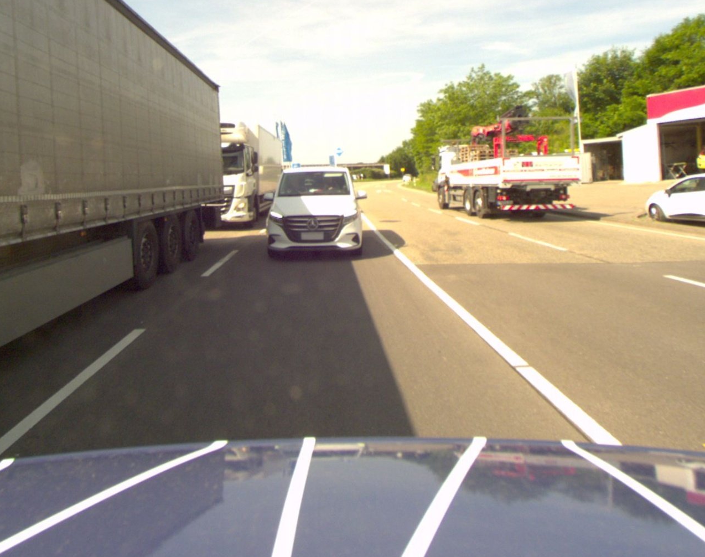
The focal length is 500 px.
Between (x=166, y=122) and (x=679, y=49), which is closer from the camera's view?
(x=166, y=122)

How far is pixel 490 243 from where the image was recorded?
12674 mm

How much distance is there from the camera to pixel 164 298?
7.41m

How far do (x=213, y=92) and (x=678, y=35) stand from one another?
3657cm

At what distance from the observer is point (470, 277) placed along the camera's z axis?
28.3 ft

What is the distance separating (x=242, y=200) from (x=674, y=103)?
2468cm

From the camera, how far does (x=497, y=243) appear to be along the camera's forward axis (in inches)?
496

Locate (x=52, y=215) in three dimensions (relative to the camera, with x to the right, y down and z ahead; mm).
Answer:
(-2881, -588, 4551)

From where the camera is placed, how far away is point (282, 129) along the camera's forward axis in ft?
216

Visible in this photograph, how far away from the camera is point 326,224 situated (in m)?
9.36

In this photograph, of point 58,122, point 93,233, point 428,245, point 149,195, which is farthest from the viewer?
point 428,245

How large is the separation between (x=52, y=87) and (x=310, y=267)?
6.05 metres

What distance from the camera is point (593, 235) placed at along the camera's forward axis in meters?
14.1

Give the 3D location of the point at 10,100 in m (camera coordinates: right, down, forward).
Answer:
(-2.85, -1.45, 3.75)

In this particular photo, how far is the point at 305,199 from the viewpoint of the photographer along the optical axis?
10436 millimetres

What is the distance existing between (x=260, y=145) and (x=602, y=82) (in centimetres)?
3531

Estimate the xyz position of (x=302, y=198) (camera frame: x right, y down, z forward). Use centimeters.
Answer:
(-118, -182, 1125)

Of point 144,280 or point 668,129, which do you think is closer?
point 144,280

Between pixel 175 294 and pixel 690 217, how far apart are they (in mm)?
13374

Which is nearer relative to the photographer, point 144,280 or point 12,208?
point 12,208

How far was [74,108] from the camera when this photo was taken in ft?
15.9

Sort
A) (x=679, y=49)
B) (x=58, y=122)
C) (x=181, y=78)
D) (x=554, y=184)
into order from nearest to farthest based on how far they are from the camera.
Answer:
(x=58, y=122)
(x=181, y=78)
(x=554, y=184)
(x=679, y=49)

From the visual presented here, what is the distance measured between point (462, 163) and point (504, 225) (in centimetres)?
519
